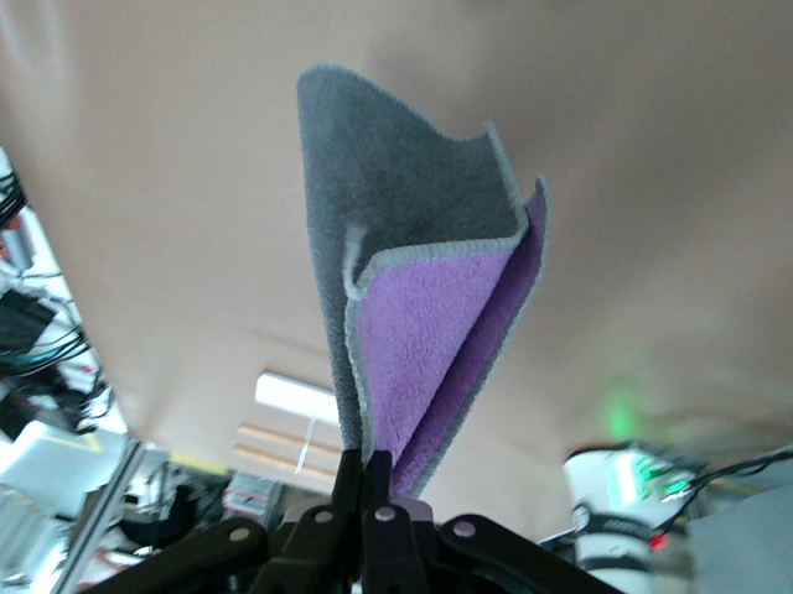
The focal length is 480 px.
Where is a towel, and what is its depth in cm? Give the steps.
Pixel: (452, 281)
Edges: (317, 283), (540, 266)
Span in the image = sqrt((540 - 317)^2 + (283 - 266)^2) = 224 px
Actual span: about 9.0 cm
Distance = focal length * actual span / span in the image = 480 * 9.0 / 224 = 19.3 cm
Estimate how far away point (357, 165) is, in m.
0.230
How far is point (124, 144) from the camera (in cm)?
52.7
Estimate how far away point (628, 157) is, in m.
0.439
